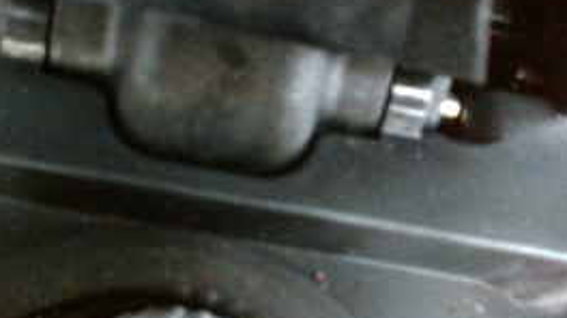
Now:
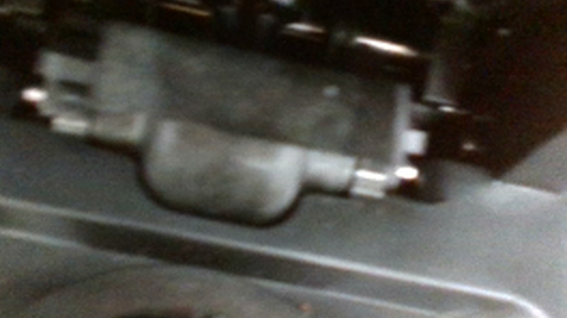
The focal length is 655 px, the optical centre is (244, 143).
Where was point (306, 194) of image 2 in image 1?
[324, 134]
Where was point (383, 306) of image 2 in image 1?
[416, 273]
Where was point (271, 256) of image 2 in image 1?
[280, 214]
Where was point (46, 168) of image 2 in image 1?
out of view
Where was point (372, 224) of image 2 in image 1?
[407, 172]
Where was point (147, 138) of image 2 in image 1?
[116, 62]
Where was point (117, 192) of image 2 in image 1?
[78, 133]
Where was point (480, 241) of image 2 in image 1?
[539, 192]
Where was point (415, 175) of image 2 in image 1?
[457, 112]
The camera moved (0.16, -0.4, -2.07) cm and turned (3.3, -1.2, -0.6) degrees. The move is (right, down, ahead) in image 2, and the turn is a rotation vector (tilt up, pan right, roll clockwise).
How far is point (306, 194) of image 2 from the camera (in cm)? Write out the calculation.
Same point in image 1: (324, 134)
Lens distortion: small
Without the rotation = (324, 134) rotated by (-3.3, 1.2, 0.6) degrees = (338, 173)
Shift in x = 338 − 306 = 32 px
Pixels from centre = 338 − 244 = 94 px
Depth = (focal length × move right − pixels from centre × move ahead) ÷ shift = (655 × 0.16 − 94 × (-2.07)) ÷ 32 = (104.8 − (-194.58)) ÷ 32 = 299.38 ÷ 32 = 9.4 cm
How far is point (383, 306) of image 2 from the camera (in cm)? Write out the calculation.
Same point in image 1: (416, 273)
Lens distortion: small
Without the rotation = (416, 273) rotated by (-3.3, 1.2, 0.6) degrees = (432, 315)
Shift in x = 432 − 383 = 49 px
Pixels from centre = 432 − 244 = 188 px
Depth = (focal length × move right − pixels from centre × move ahead) ÷ shift = (655 × 0.16 − 188 × (-2.07)) ÷ 49 = (104.8 − (-389.16)) ÷ 49 = 493.96 ÷ 49 = 10.1 cm
